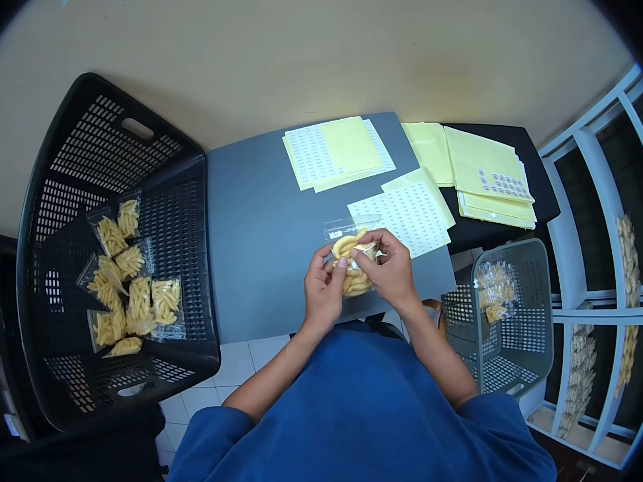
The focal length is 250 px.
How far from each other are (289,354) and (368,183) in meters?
0.408

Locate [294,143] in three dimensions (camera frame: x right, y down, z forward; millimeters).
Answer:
(-66, -244, 583)

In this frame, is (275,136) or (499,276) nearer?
(275,136)

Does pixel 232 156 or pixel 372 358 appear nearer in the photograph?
pixel 372 358

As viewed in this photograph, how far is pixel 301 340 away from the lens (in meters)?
0.357

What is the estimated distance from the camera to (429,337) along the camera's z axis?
338mm

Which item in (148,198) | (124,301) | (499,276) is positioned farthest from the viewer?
(499,276)

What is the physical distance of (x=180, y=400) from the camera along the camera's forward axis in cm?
112.2

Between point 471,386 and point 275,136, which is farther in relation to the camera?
point 275,136

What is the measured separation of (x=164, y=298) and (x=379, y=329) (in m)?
0.508

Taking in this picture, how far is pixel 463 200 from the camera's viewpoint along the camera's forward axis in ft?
2.005

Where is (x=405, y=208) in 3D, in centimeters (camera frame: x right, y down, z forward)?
(19.3, -7.5, 54.5)

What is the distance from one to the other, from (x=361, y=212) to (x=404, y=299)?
0.251 metres

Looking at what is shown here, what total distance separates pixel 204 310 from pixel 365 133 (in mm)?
578

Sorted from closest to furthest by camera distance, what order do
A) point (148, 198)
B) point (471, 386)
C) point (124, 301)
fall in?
point (471, 386) → point (124, 301) → point (148, 198)

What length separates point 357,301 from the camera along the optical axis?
50.8cm

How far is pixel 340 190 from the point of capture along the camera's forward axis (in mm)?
565

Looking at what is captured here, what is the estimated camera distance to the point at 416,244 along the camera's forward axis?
1.742ft

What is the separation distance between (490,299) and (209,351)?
1037mm

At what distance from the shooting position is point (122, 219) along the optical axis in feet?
1.706

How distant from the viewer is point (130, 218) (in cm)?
52.7

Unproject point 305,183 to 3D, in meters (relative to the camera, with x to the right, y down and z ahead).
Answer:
(-0.036, -0.134, 0.562)

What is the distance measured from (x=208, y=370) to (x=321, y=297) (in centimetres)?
31.2
